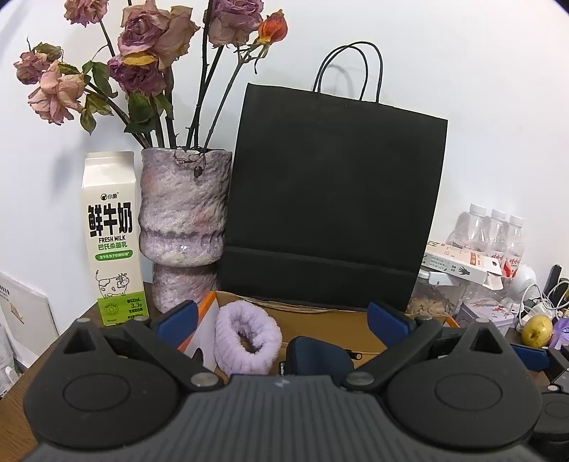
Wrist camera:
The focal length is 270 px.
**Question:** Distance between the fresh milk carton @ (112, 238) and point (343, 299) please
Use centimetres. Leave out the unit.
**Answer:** 30.6

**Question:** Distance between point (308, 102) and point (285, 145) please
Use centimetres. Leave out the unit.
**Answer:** 5.9

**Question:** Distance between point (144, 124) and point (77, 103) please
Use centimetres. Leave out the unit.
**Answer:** 9.7

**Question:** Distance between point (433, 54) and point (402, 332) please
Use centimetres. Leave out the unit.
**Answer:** 47.9

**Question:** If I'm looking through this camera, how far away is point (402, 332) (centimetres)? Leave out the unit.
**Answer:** 9.7

